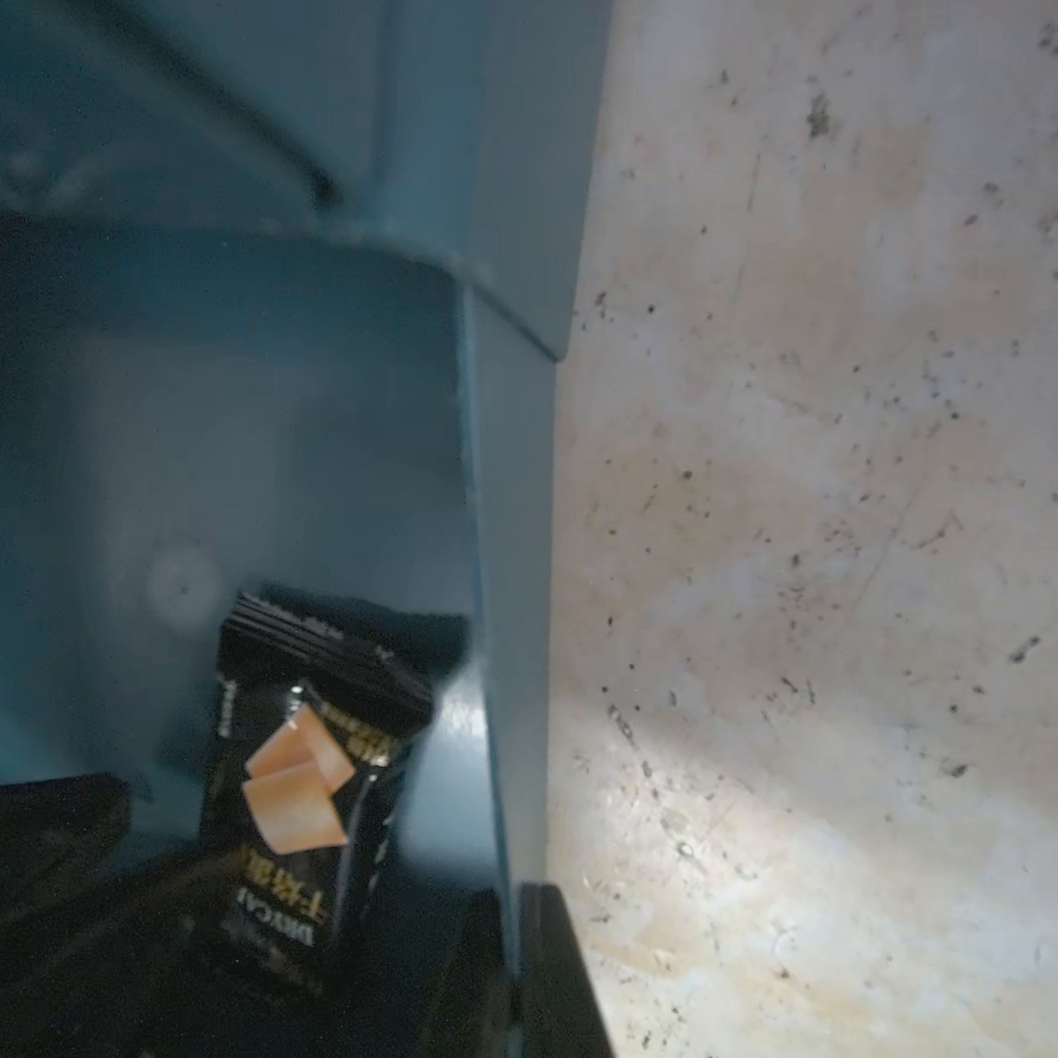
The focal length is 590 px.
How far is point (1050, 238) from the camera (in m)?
0.10
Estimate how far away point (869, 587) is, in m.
0.11
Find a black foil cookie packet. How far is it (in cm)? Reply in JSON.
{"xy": [324, 711], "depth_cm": 12.9}
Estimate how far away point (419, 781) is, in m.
0.14
